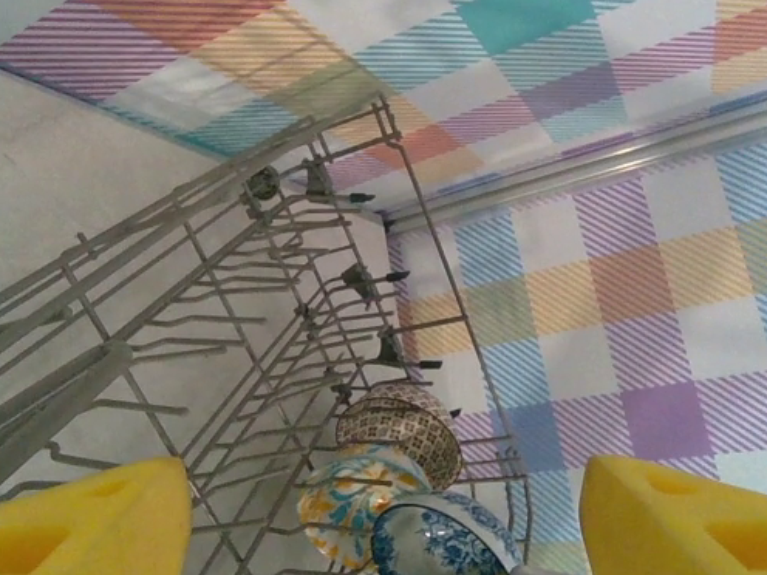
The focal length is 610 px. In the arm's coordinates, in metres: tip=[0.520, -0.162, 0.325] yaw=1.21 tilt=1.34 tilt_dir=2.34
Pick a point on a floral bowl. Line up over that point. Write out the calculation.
Floral bowl: pixel (356, 495)
Where the gripper would land: left of the image
Error right in the image ≈ 0.322 m
Error up in the image ≈ 0.096 m
Image right, in the arm's axes = (cos(yaw), sin(yaw)) = (cos(1.21), sin(1.21)) = (0.353, 0.936)
Image up, in the arm's axes = (-sin(yaw), cos(yaw)) = (-0.936, 0.353)
Move = error right × image right + error up × image up = 0.322 × (0.353, 0.936) + 0.096 × (-0.936, 0.353) = (0.024, 0.335) m
Goal = tip + move = (0.520, -0.162) + (0.024, 0.335) = (0.544, 0.173) m
Distance to move = √(0.024² + 0.335²) = 0.336 m
Lined up already (within 0.02 m)? 0.336 ≥ 0.02, so no
